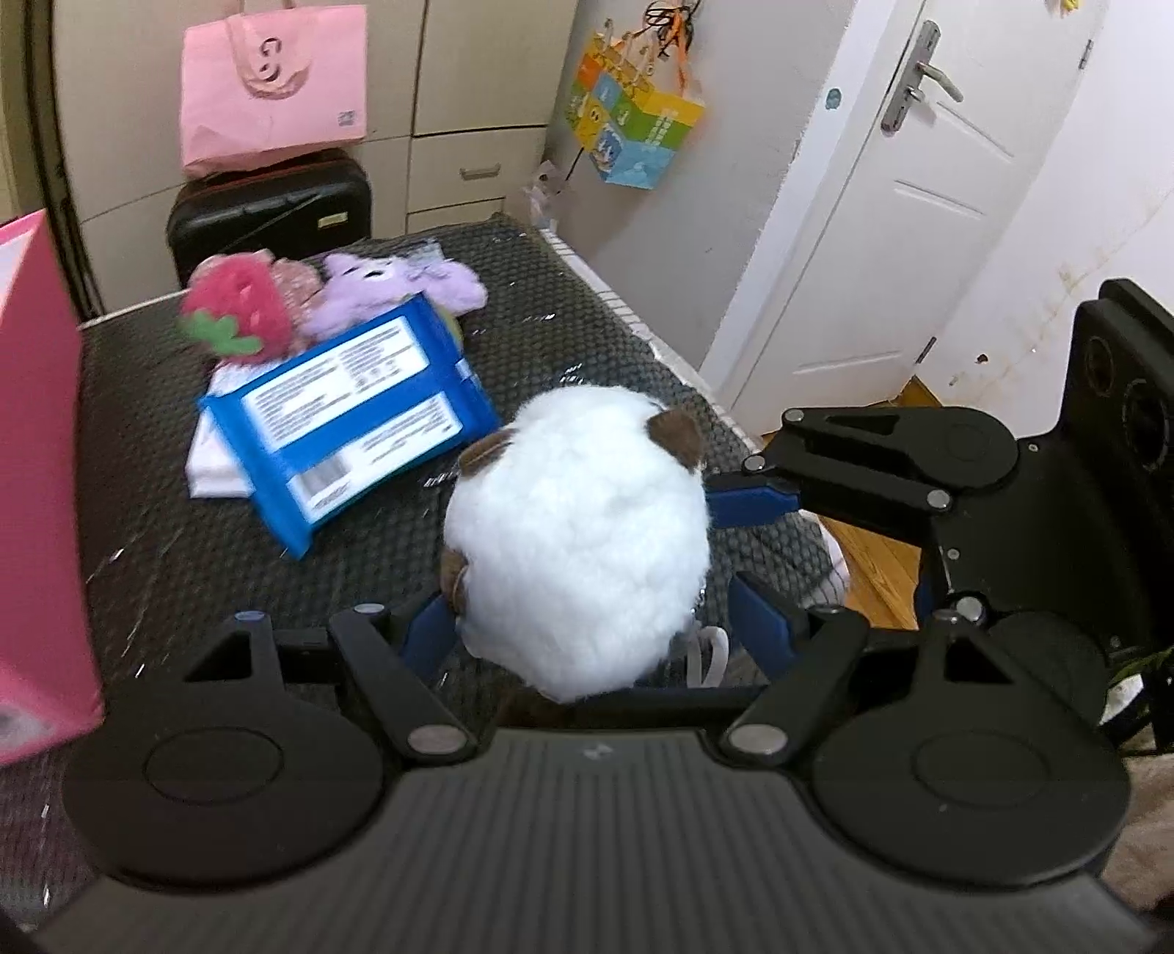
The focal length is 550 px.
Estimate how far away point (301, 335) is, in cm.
26.9
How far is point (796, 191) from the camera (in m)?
0.731
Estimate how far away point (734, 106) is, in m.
0.719
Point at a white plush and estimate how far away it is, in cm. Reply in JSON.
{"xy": [579, 543], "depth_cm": 11.5}
